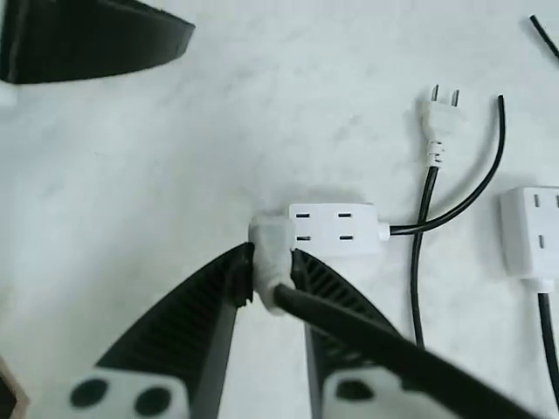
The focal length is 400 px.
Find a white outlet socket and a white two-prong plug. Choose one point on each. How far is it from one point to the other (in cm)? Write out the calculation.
White outlet socket: at (336, 226), depth: about 20.7 cm
White two-prong plug: at (272, 248), depth: about 12.6 cm
Offset in the image plane: about 3.3 cm
Depth offset = 20.7 - 12.6 = 8.1 cm
Total distance = sqrt(offset in the image plane^2 + depth offset^2) = sqrt(3.3^2 + 8.1^2) = 8.7 cm
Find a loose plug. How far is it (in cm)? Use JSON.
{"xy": [441, 118], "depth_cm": 24.6}
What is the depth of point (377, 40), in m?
0.271
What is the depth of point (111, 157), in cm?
23.7
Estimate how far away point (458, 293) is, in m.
0.217
